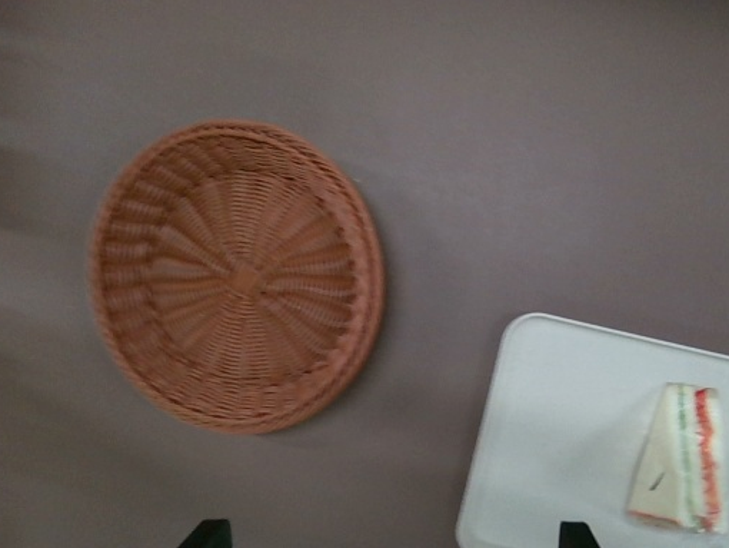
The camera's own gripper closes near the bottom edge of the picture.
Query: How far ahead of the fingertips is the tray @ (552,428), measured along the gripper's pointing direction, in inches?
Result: 15.2
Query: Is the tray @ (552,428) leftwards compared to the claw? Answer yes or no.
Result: No
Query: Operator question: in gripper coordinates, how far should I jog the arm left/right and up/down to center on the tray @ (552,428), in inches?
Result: 5.0 right and 3.7 down
